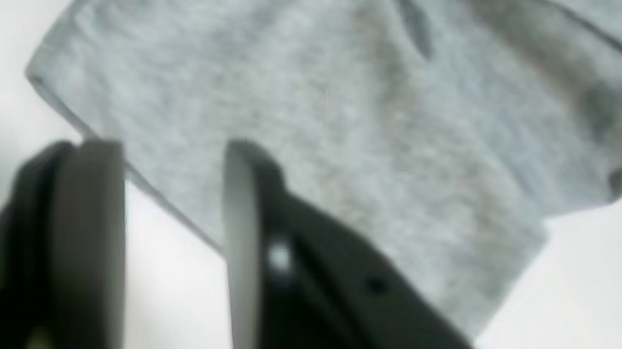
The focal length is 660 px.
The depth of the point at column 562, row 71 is 231 mm.
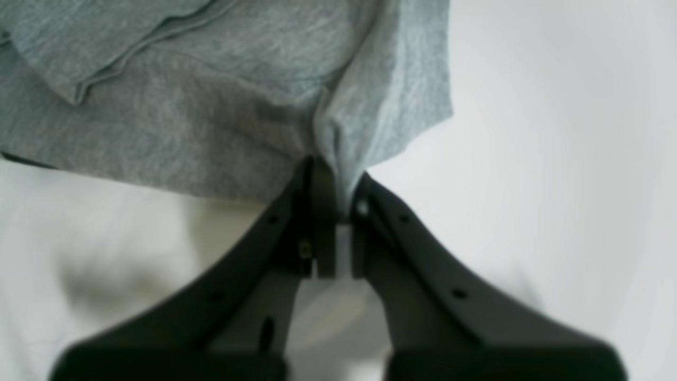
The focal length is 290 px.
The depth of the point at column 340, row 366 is 106 mm.
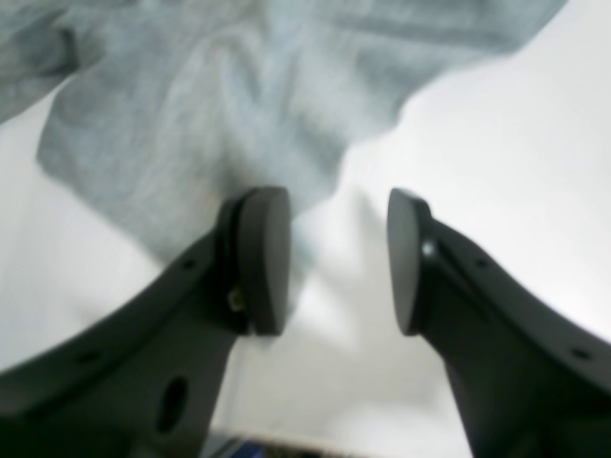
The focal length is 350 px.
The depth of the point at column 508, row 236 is 132 mm.
